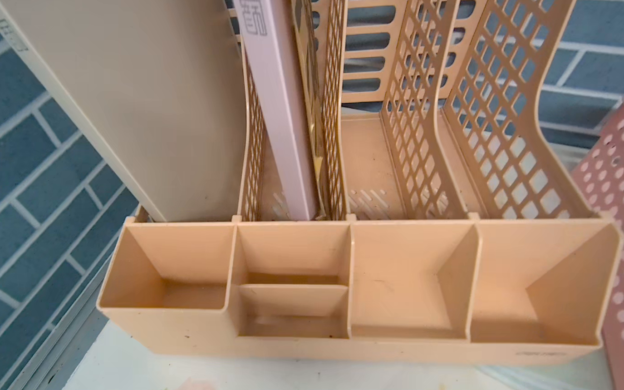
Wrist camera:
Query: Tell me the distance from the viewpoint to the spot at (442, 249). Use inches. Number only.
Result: 9.1
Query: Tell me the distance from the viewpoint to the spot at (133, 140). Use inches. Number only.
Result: 7.3
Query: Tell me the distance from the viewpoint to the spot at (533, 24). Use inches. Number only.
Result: 14.2
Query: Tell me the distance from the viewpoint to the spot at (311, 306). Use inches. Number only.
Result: 8.8
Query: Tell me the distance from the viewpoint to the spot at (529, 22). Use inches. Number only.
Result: 14.3
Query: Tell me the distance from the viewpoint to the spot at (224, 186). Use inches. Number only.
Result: 11.3
